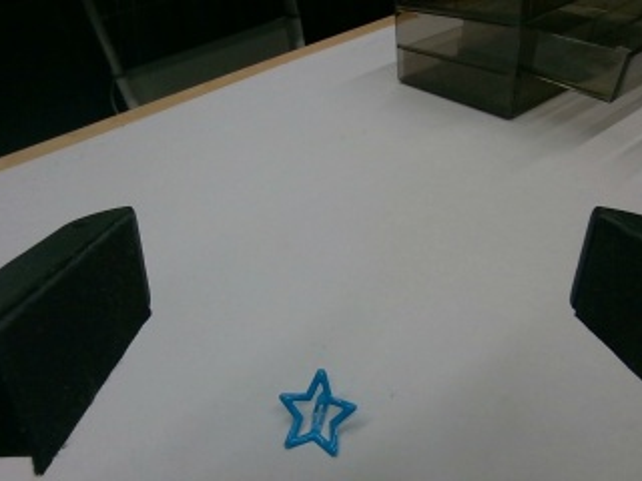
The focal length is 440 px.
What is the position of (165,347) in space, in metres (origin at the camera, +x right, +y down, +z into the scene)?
(-0.078, 0.054, 0.221)

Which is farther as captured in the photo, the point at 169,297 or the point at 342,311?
the point at 169,297

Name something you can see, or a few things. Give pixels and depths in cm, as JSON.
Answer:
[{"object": "star clip", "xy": [313, 411], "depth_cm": 17.9}]

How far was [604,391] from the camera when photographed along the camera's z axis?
0.545 ft

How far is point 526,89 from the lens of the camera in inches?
12.96

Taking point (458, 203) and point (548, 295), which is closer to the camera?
point (548, 295)

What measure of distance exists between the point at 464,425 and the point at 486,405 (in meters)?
0.01

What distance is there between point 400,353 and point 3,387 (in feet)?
0.53

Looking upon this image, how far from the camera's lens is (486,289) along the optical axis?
0.704ft

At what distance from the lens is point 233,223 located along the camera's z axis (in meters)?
0.30

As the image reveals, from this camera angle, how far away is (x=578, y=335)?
0.612 feet

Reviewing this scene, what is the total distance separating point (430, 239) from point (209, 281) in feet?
0.43

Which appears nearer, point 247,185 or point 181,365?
point 181,365

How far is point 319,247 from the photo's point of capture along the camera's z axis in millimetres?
261

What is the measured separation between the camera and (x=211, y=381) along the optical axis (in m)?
0.20

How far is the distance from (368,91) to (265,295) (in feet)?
0.91

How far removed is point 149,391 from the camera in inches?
7.95

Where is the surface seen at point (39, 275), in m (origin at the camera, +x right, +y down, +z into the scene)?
(-0.041, 0.005, 0.064)
